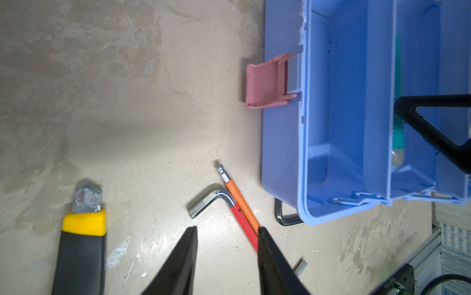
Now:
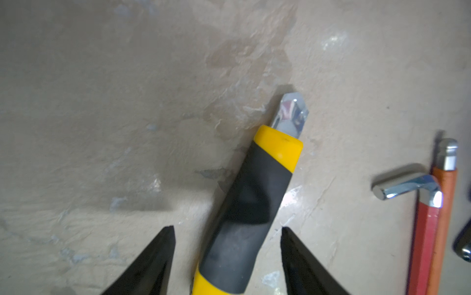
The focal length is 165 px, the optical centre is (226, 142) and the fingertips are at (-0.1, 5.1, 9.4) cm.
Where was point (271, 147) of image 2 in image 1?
[73, 228]
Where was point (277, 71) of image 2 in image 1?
[69, 174]
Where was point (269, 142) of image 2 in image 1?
[70, 225]
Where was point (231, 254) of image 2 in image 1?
out of view
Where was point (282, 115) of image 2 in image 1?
[78, 202]
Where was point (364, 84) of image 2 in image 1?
[143, 157]
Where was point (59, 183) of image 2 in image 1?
out of view
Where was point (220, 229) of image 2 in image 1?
out of view
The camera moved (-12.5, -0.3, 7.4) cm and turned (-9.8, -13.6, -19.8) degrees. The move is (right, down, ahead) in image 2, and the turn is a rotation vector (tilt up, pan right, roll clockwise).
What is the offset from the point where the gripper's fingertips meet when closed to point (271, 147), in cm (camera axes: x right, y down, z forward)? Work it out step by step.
In image 1: (73, 228)
Lens distortion: small
With the camera's turn undone = (73, 228) rotated by (9.8, 13.6, 19.8) degrees = (127, 146)
Disparity in x = 127 - 271 = -144 px
Pixels from centre = 127 - 226 = -99 px
Depth = (focal length * move right - pixels from centre * move ahead) / disparity = (165 * (-12.5) - (-99) * 7.4) / (-144) = (-2062.5 - (-732.6)) / (-144) = -1329.9 / (-144) = 9.2 cm
Right of the camera = (x - centre x) * depth / focal length = (271 - 226) * 9.2 / 165 = 2.5 cm
Down from the camera = (y - centre y) * depth / focal length = (147 - 142) * 9.2 / 165 = 0.3 cm
Offset = (right, down, depth) - fingertips = (2.5, 0.3, 9.2) - (-0.1, 5.1, 9.4) = (2.6, -4.8, -0.2) cm
If I closed now, would that point be between the fingertips? no
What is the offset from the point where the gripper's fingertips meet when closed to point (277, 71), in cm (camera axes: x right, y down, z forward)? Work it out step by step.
In image 1: (69, 174)
Lens distortion: small
With the camera's turn undone = (69, 174) rotated by (9.8, 13.6, 19.8) degrees = (133, 103)
Disparity in x = 133 - 277 = -144 px
Pixels from centre = 133 - 226 = -93 px
Depth = (focal length * move right - pixels from centre * move ahead) / disparity = (165 * (-12.5) - (-93) * 7.4) / (-144) = (-2062.5 - (-688.2)) / (-144) = -1374.3 / (-144) = 9.5 cm
Right of the camera ~ 3.0 cm
Down from the camera ~ -3.9 cm
Offset = (right, down, depth) - fingertips = (3.0, -3.9, 9.5) - (-0.1, 5.1, 9.4) = (3.1, -9.0, 0.1) cm
If I closed now, would that point be between the fingertips? no
